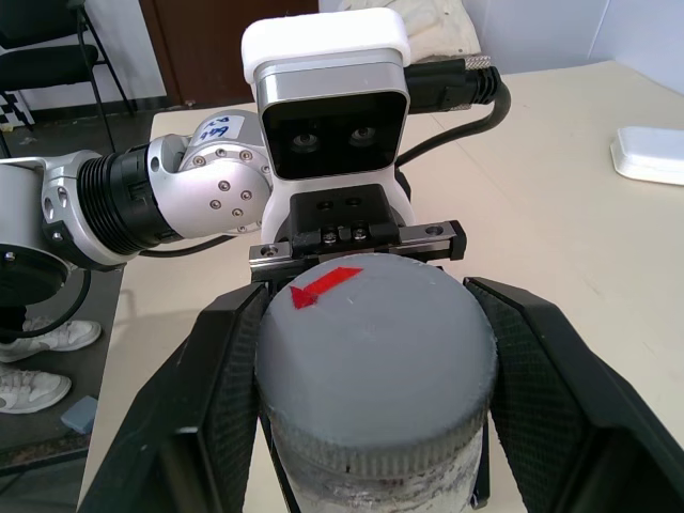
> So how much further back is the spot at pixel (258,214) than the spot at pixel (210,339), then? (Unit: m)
0.137 m.
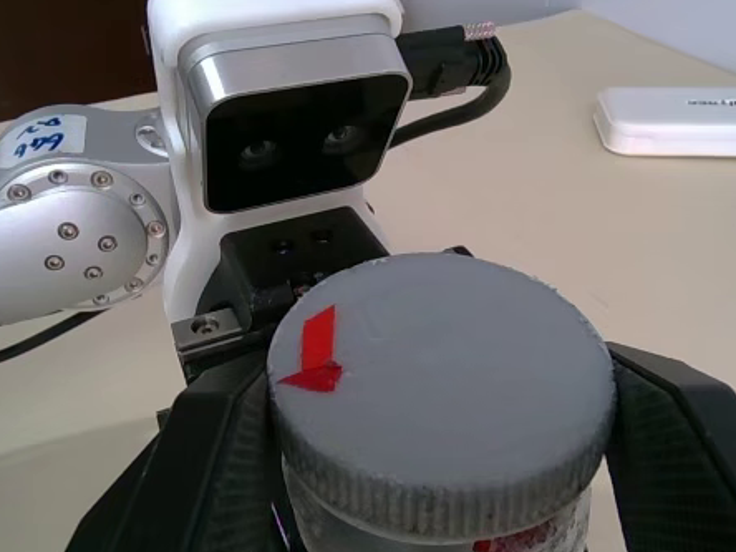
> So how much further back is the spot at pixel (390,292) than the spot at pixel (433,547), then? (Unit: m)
0.025 m.
